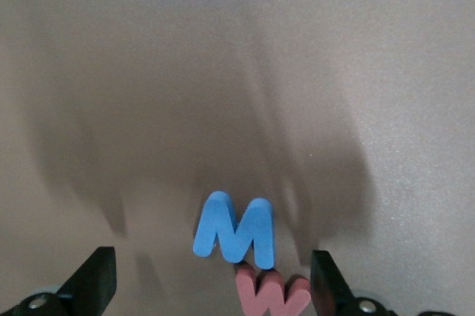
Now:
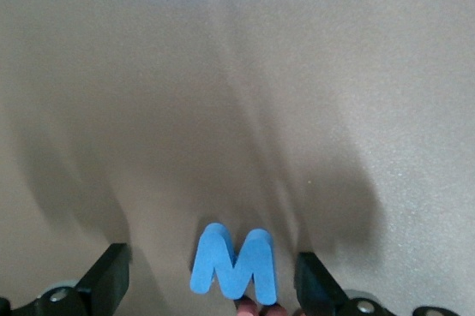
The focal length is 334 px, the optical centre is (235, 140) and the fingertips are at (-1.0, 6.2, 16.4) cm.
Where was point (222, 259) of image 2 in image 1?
[224, 225]
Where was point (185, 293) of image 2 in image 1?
[188, 256]
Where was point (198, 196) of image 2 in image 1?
[203, 166]
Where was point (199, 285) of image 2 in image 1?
[201, 249]
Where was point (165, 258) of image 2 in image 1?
[168, 223]
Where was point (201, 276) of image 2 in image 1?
[203, 240]
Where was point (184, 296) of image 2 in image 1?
[187, 260]
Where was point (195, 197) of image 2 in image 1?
[201, 167]
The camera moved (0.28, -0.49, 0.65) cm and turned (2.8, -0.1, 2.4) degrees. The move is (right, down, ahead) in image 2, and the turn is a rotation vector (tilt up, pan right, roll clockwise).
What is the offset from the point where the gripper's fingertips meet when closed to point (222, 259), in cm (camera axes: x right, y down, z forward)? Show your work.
Same point in image 1: (224, 225)
Lens distortion: small
With the camera's turn undone = (224, 225) rotated by (-2.8, 0.1, -2.4) degrees = (228, 243)
Disparity in y = 243 - 259 = -16 px
Pixels from centre = 243 - 140 = 103 px
Depth = (focal length * move down - pixels from centre * move ahead) / disparity = (334 * (-0.49) - 103 * 0.65) / (-16) = (-163.66 - 66.95) / (-16) = -230.61 / (-16) = 14.4 cm
Right of the camera = (x - centre x) * depth / focal length = (222 - 235) * 14.4 / 334 = -0.6 cm
Down from the camera = (y - centre y) * depth / focal length = (259 - 140) * 14.4 / 334 = 5.1 cm
From the fingertips = (right, down, depth) - fingertips = (-0.6, 5.1, 14.4) - (-1.0, 6.2, 16.4) = (0.4, -1.1, -2.0) cm
Is that point where the fingertips would close? maybe
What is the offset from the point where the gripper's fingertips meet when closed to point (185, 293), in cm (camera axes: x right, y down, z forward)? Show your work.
Same point in image 1: (188, 256)
Lens distortion: small
With the camera's turn undone = (188, 256) rotated by (-2.8, 0.1, -2.4) degrees = (193, 276)
Disparity in y = 276 - 293 = -17 px
Pixels from centre = 276 - 140 = 136 px
Depth = (focal length * move down - pixels from centre * move ahead) / disparity = (334 * (-0.49) - 136 * 0.65) / (-17) = (-163.66 - 88.4) / (-17) = -252.06 / (-17) = 14.8 cm
Right of the camera = (x - centre x) * depth / focal length = (185 - 235) * 14.8 / 334 = -2.2 cm
Down from the camera = (y - centre y) * depth / focal length = (293 - 140) * 14.8 / 334 = 6.8 cm
From the fingertips = (right, down, depth) - fingertips = (-2.2, 6.8, 14.8) - (-1.0, 6.2, 16.4) = (-1.2, 0.6, -1.6) cm
Is that point where the fingertips would close? yes
